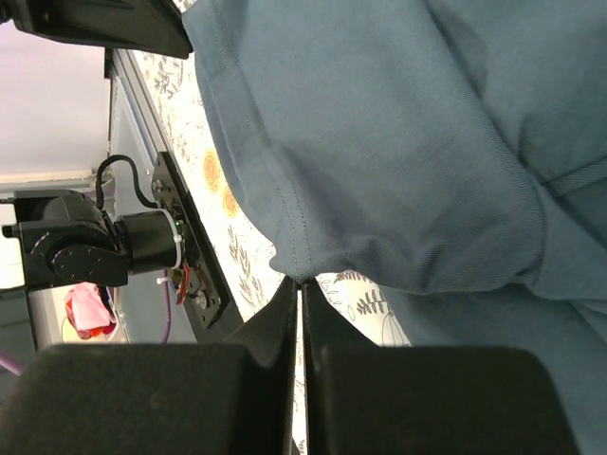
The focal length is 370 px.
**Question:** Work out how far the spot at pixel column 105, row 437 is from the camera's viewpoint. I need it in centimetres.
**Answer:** 2.9 centimetres

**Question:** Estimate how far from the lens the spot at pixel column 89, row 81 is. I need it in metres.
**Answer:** 0.555 metres

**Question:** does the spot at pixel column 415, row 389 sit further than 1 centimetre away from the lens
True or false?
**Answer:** true

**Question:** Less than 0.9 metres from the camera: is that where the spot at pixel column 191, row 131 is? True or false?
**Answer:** true

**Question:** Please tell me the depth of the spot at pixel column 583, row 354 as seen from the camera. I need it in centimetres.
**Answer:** 11.2 centimetres

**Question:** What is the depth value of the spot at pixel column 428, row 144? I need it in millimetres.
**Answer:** 132 millimetres

